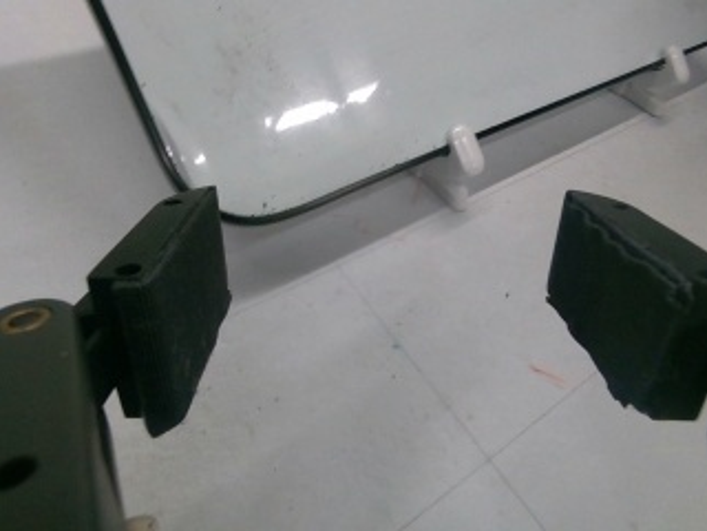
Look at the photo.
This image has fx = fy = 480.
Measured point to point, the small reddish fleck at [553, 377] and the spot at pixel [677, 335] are 4.3 inches apart.
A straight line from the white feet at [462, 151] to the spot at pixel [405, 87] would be 1.4 inches long.
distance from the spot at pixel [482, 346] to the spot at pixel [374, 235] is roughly 2.6 inches
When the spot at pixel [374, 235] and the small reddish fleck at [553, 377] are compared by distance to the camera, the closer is the small reddish fleck at [553, 377].
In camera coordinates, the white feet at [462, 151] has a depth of 8.0 inches.
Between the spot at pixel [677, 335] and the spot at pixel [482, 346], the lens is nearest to the spot at pixel [677, 335].
